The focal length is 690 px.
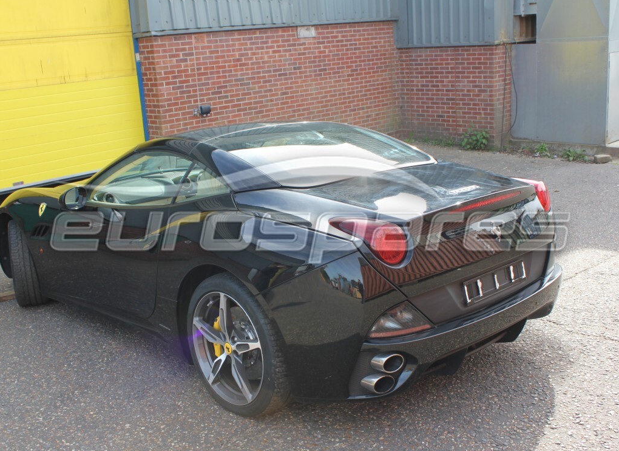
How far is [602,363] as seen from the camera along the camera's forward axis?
386 cm

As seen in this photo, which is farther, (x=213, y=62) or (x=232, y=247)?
(x=213, y=62)

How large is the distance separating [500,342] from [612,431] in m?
0.78

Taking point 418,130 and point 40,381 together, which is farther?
point 418,130

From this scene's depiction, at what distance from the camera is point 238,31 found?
990 cm

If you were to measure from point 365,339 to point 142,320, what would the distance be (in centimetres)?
159

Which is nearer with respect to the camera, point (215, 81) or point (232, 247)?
point (232, 247)

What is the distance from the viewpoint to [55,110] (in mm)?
8766

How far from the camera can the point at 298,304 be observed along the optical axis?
3.12 metres

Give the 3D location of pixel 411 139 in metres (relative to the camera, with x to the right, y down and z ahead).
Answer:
(1.82, -1.53, 12.35)

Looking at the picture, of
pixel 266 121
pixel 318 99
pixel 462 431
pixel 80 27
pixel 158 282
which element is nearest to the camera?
pixel 462 431

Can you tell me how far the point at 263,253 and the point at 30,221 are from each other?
2.47 meters

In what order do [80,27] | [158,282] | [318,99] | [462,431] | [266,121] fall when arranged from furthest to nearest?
1. [318,99]
2. [80,27]
3. [266,121]
4. [158,282]
5. [462,431]

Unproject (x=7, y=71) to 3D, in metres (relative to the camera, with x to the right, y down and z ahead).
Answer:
(-3.60, -1.84, 8.26)

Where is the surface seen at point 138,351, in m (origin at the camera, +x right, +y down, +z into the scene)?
(-1.09, 0.80, 4.41)

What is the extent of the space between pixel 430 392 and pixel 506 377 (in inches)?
17.6

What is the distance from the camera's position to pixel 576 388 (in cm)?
359

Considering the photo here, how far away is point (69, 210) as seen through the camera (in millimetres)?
4530

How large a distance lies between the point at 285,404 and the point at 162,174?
1.69 metres

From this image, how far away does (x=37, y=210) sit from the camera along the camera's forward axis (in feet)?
16.1

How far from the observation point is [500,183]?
12.3 feet

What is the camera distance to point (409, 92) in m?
12.2

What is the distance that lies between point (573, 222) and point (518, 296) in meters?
3.76
